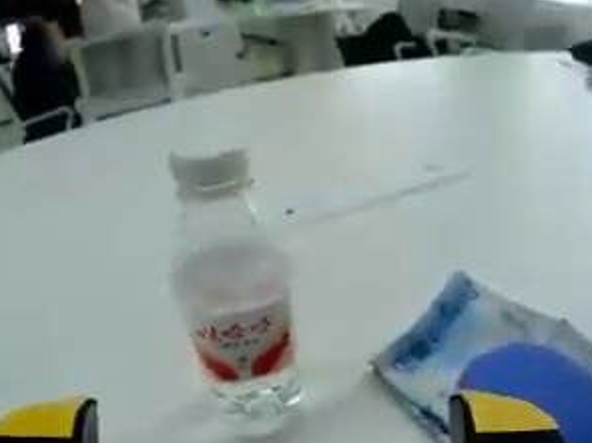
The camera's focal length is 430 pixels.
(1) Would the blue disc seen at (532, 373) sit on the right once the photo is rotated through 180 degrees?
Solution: No
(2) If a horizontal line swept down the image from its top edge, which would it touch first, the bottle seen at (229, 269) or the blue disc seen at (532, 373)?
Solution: The bottle
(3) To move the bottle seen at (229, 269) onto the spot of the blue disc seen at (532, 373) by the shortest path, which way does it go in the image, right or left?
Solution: Right
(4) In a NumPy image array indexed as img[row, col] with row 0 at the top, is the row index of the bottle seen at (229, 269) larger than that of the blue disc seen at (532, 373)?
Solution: No
